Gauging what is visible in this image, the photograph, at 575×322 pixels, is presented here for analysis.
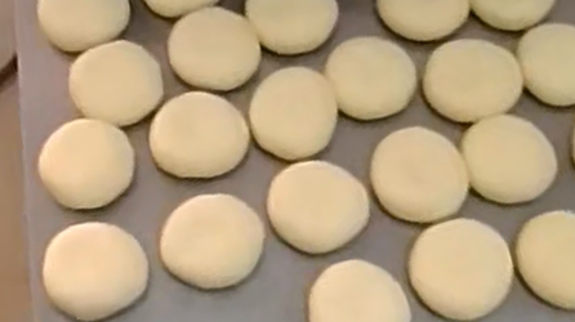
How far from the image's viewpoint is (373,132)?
0.67 meters

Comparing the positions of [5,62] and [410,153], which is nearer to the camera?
[410,153]

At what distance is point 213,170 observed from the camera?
0.65 meters

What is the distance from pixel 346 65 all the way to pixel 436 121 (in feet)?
0.25

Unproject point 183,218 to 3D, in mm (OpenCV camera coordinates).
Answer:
(-69, 38, 626)

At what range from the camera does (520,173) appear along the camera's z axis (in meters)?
0.66

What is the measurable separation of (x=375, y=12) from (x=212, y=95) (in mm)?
145

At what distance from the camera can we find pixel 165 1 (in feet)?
2.34

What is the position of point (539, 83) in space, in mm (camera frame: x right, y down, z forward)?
(182, -56, 690)

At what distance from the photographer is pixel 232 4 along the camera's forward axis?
705mm

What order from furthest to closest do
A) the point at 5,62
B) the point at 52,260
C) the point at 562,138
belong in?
the point at 5,62, the point at 562,138, the point at 52,260

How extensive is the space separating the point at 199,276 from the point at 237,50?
0.17 m

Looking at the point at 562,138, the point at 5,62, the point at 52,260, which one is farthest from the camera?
the point at 5,62

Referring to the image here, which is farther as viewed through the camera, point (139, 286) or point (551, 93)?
point (551, 93)

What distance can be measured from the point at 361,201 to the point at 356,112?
0.242 feet

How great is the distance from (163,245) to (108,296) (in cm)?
4.9

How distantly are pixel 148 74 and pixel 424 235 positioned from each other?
0.748 ft

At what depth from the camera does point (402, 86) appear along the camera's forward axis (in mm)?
678

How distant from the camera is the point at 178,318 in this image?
24.08 inches

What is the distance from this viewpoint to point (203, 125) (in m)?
0.65

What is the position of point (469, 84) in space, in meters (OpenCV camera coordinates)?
(0.130, -0.054, 0.679)

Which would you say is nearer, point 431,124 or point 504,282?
point 504,282

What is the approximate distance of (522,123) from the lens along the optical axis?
673mm
